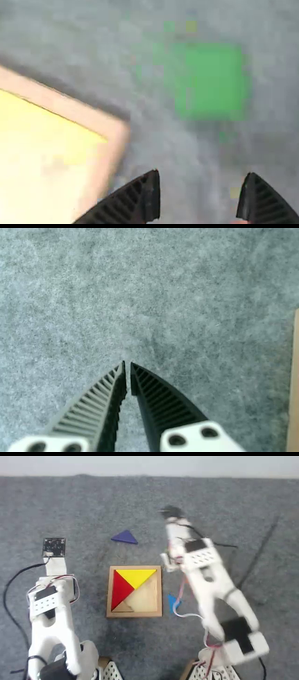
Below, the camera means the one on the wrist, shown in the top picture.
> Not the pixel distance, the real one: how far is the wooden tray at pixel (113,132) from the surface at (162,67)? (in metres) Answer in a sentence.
The vector from the wooden tray at pixel (113,132) to the surface at (162,67) has a length of 0.045 metres.
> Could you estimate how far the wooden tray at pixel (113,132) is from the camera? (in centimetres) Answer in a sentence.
The wooden tray at pixel (113,132) is at a depth of 16.8 centimetres.
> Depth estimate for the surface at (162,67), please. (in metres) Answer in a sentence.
Relative to the camera, the surface at (162,67) sits at a depth of 0.174 metres.
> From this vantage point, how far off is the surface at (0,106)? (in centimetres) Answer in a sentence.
Looking through the camera, the surface at (0,106) is about 17.6 centimetres away.
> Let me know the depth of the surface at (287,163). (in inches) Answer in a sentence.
The z-distance from the camera to the surface at (287,163) is 6.7 inches.
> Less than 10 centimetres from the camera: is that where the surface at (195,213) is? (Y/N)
N
